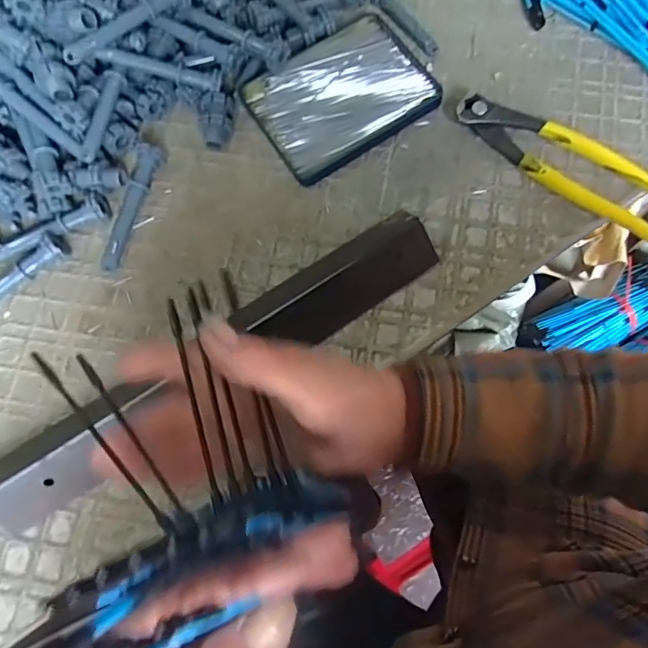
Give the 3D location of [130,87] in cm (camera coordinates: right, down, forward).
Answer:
(-14.2, -17.9, 40.2)

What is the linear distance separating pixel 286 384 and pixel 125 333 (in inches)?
7.50

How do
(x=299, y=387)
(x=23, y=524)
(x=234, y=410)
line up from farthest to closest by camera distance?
(x=23, y=524) > (x=234, y=410) > (x=299, y=387)

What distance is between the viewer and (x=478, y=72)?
0.39 m

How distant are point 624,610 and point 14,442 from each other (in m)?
0.37

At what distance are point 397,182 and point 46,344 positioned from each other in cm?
26.8

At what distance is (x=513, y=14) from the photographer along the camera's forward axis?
0.40 metres

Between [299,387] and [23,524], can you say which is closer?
[299,387]

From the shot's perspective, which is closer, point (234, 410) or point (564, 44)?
point (234, 410)

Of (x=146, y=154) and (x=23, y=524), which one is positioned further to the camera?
(x=146, y=154)

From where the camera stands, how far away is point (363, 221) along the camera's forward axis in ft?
1.21

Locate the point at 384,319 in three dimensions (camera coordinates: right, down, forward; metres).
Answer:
(0.043, -0.004, 0.347)

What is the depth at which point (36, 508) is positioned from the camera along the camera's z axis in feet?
1.10

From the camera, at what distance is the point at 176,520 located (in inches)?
9.94

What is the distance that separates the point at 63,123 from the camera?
0.37 metres

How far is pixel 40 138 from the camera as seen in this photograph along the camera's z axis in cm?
37.8

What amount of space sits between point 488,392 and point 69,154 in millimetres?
329

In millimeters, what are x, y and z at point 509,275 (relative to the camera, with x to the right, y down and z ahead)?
(129, -34, 344)

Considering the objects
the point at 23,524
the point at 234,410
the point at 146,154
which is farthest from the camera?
the point at 146,154

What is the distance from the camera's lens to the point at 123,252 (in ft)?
1.25

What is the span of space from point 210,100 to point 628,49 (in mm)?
314

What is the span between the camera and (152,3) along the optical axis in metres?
0.36
